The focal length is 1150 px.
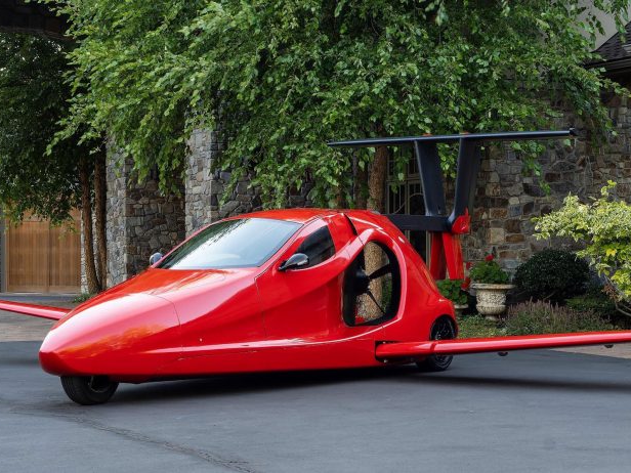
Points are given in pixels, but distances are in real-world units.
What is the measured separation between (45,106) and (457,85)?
13.3m

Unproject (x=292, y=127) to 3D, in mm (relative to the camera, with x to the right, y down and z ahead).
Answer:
(-292, -1386, 14680)

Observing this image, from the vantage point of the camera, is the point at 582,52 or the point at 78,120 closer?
the point at 582,52

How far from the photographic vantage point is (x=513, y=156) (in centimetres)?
1748

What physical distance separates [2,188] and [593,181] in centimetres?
1410

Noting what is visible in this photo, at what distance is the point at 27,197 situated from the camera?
1063 inches

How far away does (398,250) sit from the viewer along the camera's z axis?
415 inches

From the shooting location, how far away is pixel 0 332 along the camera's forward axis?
16711 millimetres

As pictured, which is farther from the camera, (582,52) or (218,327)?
(582,52)

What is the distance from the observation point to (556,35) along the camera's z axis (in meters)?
15.3

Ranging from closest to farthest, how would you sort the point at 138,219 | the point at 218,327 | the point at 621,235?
the point at 218,327
the point at 621,235
the point at 138,219

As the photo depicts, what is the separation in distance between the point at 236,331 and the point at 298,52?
633 centimetres

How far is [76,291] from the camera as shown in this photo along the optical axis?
32.0 metres

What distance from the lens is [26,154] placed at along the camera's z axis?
2508 cm

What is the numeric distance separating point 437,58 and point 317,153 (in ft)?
6.21

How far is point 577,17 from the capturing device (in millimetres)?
17540

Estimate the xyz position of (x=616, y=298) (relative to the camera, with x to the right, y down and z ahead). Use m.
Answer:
(3.92, 0.81, 14.96)

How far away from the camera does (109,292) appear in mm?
9015

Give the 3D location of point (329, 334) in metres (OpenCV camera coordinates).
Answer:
(0.12, 0.81, 9.61)

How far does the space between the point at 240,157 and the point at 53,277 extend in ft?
60.6

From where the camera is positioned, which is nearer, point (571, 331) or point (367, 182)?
point (571, 331)

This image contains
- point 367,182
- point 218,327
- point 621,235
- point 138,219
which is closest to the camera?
point 218,327

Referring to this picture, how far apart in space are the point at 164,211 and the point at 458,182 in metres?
13.7
